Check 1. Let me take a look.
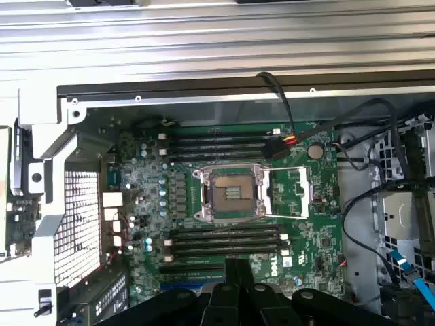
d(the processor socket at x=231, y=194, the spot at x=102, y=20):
31.4 centimeters
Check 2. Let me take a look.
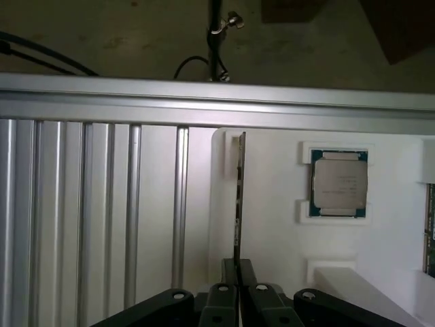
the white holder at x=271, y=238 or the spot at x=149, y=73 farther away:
the spot at x=149, y=73
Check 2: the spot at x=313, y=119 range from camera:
22.5 centimeters
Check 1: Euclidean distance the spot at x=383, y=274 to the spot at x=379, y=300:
3.5 centimeters
